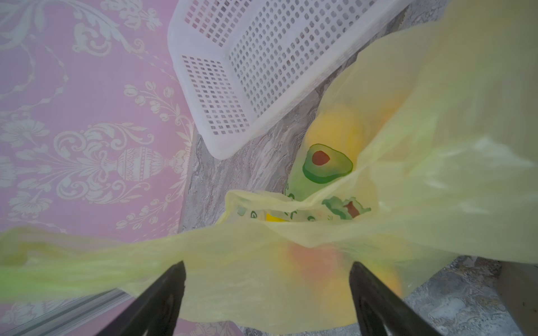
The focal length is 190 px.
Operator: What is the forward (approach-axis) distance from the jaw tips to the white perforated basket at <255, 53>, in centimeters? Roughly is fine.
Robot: Roughly 34 centimeters.
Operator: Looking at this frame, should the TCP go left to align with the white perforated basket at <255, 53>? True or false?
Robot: true
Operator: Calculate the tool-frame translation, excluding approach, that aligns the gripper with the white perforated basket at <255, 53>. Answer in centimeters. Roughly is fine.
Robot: 2 centimeters to the left; 10 centimeters up.
